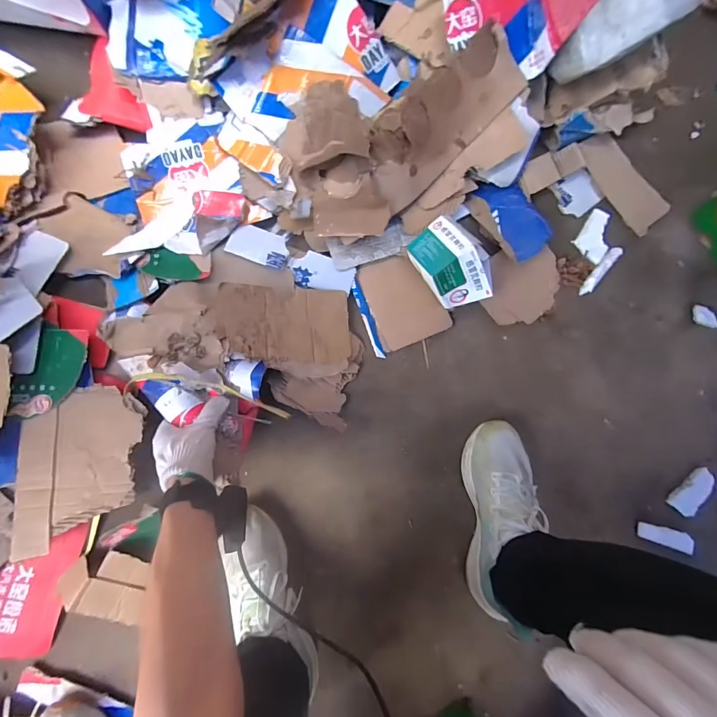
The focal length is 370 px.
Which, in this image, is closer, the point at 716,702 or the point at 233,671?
the point at 716,702

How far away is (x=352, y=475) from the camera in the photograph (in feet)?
2.021

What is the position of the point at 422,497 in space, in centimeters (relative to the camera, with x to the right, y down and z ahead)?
(10.7, 23.1, 61.9)

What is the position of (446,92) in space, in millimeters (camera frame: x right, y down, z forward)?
(137, -418, 584)

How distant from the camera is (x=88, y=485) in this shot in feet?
1.732

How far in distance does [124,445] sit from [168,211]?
0.370 metres

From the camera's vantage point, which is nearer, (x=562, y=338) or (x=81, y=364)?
(x=81, y=364)

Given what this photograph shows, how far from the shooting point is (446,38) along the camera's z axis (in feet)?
1.924

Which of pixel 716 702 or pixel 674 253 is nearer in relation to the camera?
pixel 716 702

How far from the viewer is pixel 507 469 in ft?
1.884

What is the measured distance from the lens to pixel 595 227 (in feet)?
2.251

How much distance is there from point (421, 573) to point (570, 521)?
266 mm

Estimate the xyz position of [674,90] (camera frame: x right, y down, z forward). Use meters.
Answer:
(0.637, -0.540, 0.750)

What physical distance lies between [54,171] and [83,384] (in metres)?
0.352

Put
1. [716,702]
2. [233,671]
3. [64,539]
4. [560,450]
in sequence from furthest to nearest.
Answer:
[560,450], [64,539], [233,671], [716,702]

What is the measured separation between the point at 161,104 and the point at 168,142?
5.8 cm

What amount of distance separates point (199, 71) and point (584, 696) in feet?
2.652

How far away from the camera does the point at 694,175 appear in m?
0.937

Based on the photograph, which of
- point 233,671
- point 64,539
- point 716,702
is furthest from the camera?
point 64,539

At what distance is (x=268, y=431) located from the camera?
0.607m

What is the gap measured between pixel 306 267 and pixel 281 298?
7.1 centimetres

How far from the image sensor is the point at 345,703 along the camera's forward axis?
1.979 feet

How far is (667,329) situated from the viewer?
0.700 metres
